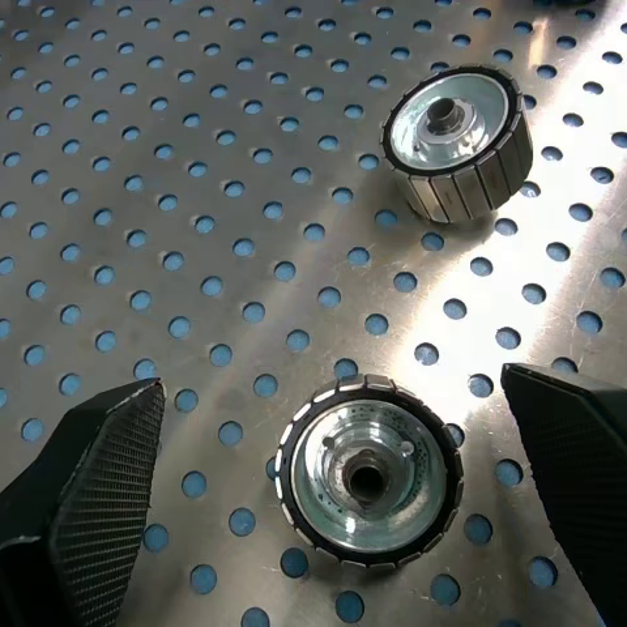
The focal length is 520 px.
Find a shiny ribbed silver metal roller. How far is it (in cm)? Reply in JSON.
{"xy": [455, 140], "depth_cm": 13.3}
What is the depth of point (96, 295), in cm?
15.5
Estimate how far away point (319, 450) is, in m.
0.108
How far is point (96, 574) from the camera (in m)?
0.071
